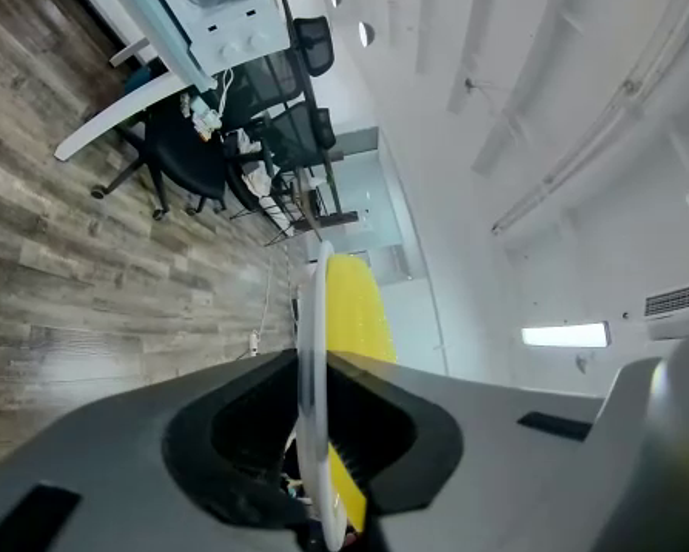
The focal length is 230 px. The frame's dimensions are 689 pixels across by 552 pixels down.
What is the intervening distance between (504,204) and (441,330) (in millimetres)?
2136

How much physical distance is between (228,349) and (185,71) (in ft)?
5.838

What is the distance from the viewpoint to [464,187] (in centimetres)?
373.0

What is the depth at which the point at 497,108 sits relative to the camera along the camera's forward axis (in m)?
2.605

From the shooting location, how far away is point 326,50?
878 millimetres

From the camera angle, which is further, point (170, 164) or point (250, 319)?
point (250, 319)

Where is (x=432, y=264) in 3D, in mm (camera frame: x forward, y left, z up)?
(3543, -1344, 156)

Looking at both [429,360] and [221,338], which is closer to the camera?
[221,338]

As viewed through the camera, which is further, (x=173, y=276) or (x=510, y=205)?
(x=510, y=205)

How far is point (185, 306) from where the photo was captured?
1.236 metres

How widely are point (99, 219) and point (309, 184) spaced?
189.1cm

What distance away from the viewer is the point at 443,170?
12.676ft

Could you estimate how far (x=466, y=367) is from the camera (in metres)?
3.176

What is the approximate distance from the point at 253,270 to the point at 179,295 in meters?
1.149

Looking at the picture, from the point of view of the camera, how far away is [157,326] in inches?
39.03

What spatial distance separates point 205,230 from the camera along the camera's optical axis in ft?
4.993

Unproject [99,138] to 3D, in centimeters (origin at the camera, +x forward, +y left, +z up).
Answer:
(59.5, 111.7, 60.7)
